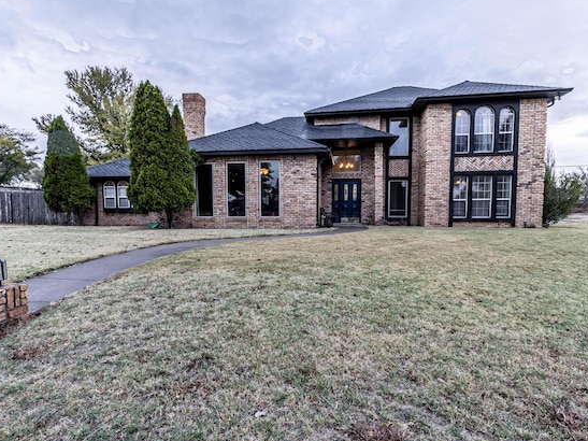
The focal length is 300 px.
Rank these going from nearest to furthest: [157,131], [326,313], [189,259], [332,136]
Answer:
[326,313] → [189,259] → [157,131] → [332,136]

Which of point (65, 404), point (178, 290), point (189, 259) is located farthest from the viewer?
point (189, 259)

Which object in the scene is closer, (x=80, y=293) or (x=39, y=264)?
(x=80, y=293)

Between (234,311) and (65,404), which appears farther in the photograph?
(234,311)

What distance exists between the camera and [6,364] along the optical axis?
2023mm

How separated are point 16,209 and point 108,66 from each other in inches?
596

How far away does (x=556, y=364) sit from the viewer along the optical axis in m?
1.93

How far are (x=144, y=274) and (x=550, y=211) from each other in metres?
15.4

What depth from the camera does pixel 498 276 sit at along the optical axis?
4.05 meters

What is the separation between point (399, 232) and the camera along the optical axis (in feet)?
32.4

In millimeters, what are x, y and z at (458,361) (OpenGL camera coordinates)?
(1105, -948, -1971)

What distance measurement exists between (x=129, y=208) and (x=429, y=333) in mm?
15218

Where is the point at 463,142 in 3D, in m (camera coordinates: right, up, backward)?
(7.28, 3.33, -12.62)

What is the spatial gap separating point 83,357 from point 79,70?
97.8ft

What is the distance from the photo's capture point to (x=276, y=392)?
5.51ft

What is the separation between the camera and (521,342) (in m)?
2.24

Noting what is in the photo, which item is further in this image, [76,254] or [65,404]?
[76,254]

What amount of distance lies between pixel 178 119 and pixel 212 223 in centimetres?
429

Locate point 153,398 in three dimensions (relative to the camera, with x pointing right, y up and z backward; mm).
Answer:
(-766, -971, -1639)

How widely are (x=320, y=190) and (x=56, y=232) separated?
1053 centimetres

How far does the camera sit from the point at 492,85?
1283 cm

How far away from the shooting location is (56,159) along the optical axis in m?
13.7

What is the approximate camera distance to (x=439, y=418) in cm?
146
